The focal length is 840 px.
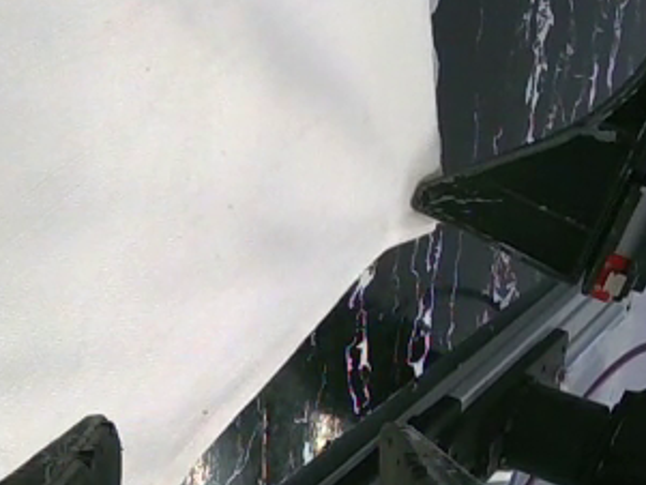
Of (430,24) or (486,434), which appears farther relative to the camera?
(486,434)

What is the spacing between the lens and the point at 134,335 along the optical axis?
0.875 feet

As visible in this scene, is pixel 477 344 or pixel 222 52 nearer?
pixel 222 52

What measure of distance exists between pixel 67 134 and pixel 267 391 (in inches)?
6.09

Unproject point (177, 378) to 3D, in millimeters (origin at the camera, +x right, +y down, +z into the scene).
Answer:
(-51, 48, 289)

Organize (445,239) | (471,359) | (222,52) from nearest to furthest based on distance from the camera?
(222,52)
(445,239)
(471,359)

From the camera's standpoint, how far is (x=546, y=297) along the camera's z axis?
63.2cm

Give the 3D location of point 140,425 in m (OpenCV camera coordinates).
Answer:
(-0.062, 0.063, 0.278)

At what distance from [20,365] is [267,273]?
4.55 inches

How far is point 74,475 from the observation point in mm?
106

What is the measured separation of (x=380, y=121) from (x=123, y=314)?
0.505 feet

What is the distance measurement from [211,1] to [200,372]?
127 millimetres

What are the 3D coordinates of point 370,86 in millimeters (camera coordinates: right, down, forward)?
(19, -63, 353)

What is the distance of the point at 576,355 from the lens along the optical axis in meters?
0.716

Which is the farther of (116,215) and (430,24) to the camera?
(430,24)

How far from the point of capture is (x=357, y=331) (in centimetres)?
39.7

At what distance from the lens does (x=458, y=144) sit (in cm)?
44.2

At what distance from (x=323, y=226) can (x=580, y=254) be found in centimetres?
10.7

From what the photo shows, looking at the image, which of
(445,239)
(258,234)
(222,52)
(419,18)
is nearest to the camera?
(222,52)

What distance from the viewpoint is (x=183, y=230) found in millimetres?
278

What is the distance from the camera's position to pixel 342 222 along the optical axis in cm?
36.2

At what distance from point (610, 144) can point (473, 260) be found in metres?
0.167

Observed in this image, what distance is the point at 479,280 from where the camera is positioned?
510 mm
